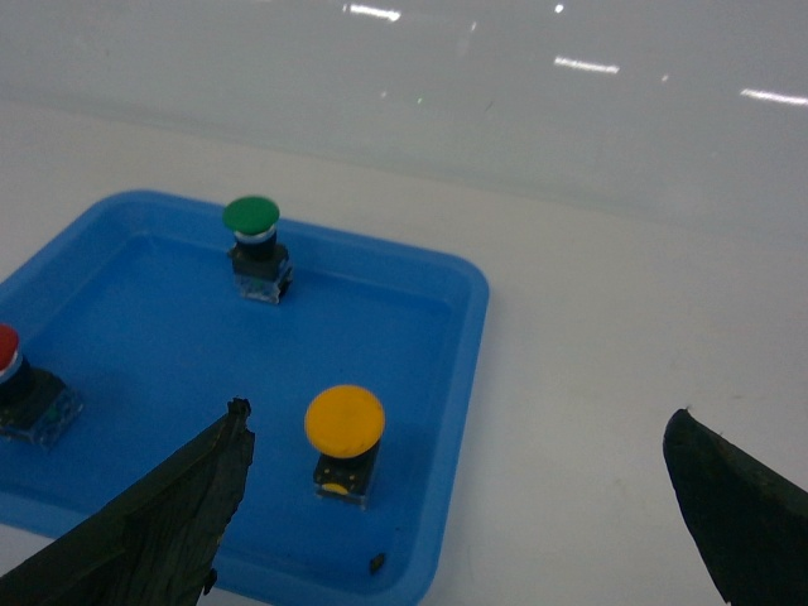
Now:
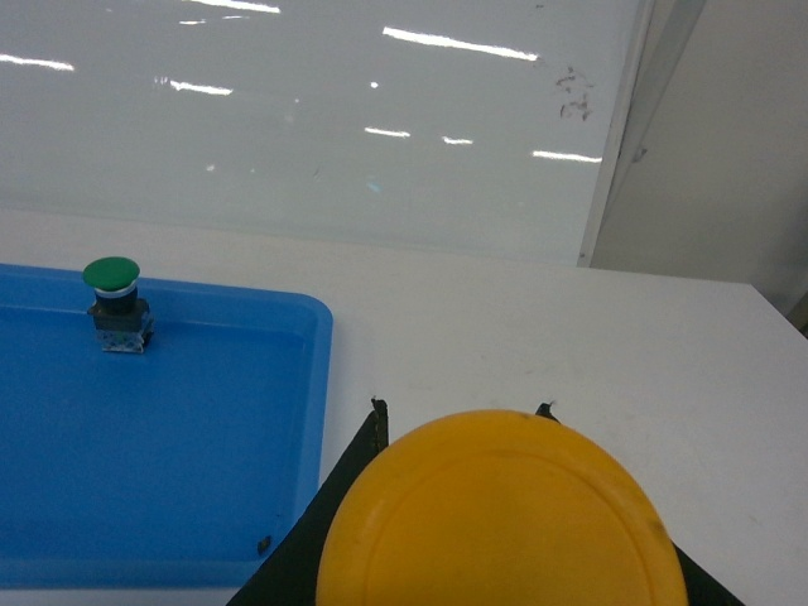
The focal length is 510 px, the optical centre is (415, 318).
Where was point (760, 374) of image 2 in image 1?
out of view
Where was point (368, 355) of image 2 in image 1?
[525, 340]
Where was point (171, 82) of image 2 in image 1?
[342, 4]
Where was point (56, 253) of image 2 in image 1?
[214, 185]
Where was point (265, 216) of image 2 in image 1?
[426, 159]
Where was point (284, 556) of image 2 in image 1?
on the gripper
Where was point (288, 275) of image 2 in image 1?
[443, 231]
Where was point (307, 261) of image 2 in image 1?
[466, 216]
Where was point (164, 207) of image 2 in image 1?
[322, 143]
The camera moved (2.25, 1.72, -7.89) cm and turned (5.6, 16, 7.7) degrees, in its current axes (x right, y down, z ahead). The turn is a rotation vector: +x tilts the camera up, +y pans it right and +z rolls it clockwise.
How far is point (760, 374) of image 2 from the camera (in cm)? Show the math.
Match in image 1: out of view, so can't triangulate
Depth ~ 56.9 cm
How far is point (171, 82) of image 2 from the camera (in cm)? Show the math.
Match in image 1: (342, 4)
Lens distortion: small
With the camera's turn undone = (342, 4) rotated by (-5.6, -16, -7.7) degrees = (154, 66)
Shift in x = 154 - 171 = -17 px
Pixels from centre = 154 - 415 = -261 px
Depth = (focal length * move right - pixels from centre * move ahead) / shift = (510 * 2.25 - (-261) * (-7.89)) / (-17) = (1147.5 - 2059.29) / (-17) = -911.79 / (-17) = 53.6 cm
